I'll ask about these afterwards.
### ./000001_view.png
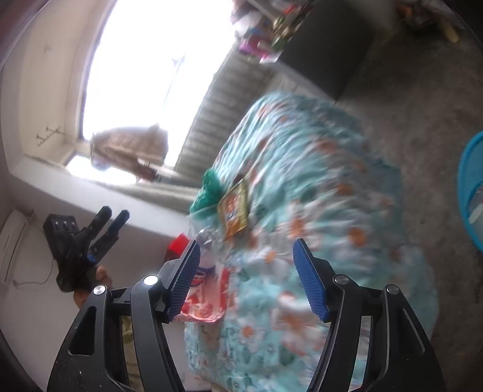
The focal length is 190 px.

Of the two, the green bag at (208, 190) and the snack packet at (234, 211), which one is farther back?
green bag
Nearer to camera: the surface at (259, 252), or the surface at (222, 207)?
surface at (259, 252)
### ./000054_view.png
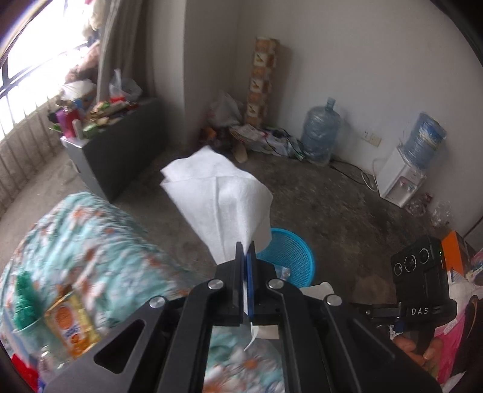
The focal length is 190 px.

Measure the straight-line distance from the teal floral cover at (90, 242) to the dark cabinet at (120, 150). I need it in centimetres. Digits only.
80.4
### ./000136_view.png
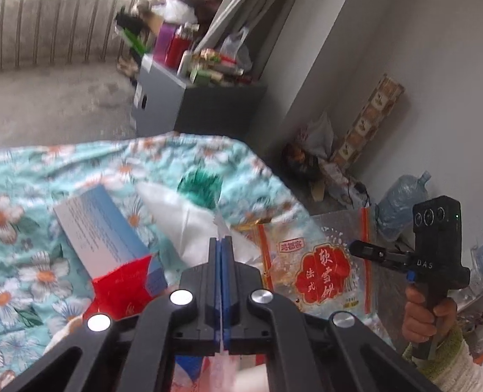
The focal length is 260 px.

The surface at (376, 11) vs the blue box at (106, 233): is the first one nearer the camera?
No.
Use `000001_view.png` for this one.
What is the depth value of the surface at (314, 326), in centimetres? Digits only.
11.5
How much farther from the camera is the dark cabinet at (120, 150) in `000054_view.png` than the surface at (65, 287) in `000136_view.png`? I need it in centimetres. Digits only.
60.0
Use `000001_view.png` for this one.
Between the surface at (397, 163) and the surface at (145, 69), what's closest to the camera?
surface at (397, 163)
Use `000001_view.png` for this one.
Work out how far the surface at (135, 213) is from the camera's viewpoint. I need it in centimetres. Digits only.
136.8
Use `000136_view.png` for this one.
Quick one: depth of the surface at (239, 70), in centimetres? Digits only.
116.8
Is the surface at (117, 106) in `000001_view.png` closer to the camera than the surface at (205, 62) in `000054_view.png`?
No.
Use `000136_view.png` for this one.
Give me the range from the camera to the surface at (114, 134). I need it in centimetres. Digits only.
118.7
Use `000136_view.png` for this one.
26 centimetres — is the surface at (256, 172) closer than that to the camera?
No.
